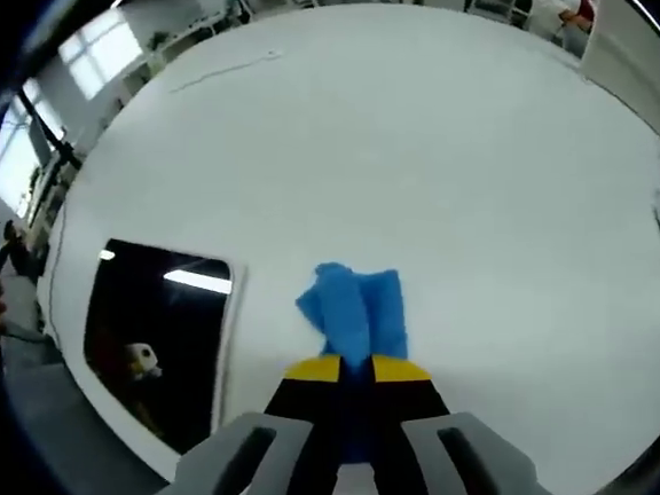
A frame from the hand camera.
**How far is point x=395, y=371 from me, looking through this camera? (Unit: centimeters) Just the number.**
8.7

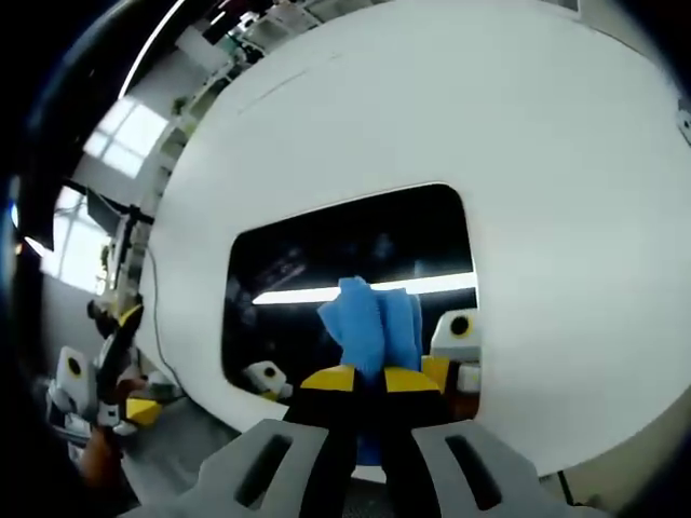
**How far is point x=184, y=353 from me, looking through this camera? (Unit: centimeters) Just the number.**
24.4

